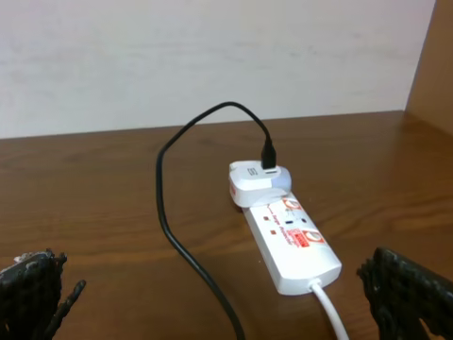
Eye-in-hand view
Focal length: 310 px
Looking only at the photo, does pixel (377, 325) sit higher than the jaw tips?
No.
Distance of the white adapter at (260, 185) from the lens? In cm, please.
Approx. 34.3 cm.
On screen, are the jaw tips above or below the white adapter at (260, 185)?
Below.
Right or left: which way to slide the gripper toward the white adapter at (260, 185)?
Right.
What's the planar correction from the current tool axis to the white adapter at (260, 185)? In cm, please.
5.7 cm right; 8.9 cm down.
